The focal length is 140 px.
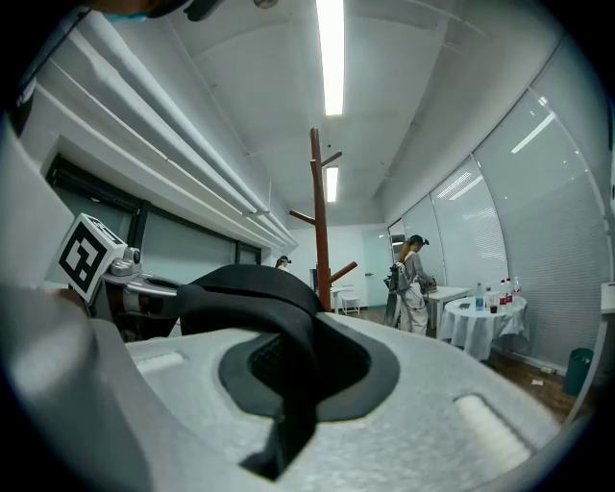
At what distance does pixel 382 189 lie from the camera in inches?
159.09

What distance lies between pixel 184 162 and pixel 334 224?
4.06 m

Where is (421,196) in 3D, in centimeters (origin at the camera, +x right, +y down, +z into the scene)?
(218.2, -91.0, 237.2)

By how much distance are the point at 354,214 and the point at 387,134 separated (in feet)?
8.57

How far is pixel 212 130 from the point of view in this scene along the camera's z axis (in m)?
1.40

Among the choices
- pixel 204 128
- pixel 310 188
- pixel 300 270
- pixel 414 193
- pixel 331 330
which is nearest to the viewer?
pixel 331 330

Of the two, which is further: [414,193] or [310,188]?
[310,188]

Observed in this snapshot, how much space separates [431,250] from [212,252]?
12.344ft

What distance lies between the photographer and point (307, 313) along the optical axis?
9.9 cm

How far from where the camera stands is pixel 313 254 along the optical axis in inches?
172.69

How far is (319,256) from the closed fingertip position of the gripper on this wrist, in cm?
30.9

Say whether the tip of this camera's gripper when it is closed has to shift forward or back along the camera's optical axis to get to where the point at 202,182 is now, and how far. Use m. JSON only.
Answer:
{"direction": "forward", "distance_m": 1.064}

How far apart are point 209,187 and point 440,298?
9.391ft

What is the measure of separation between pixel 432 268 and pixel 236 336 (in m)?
3.16

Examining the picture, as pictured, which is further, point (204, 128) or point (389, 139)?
point (389, 139)

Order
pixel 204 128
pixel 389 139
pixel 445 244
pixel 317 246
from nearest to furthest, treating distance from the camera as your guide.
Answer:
1. pixel 317 246
2. pixel 204 128
3. pixel 445 244
4. pixel 389 139

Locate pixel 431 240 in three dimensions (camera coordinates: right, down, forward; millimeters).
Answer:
(2240, -42, 2215)

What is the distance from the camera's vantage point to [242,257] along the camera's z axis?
2826 mm

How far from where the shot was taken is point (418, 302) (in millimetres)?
1528

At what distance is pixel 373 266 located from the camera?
398.6cm

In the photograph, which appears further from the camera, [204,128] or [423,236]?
[423,236]

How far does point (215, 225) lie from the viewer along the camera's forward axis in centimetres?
178.3

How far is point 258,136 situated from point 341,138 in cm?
147.5

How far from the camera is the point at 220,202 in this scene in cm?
163.3

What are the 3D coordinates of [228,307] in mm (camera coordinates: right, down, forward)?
(-51, 40, 79)

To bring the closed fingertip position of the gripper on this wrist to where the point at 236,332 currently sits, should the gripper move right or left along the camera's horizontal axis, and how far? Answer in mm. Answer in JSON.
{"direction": "left", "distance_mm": 33}

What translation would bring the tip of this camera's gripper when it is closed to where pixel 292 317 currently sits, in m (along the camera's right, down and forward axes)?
(-0.004, -0.004, -0.017)
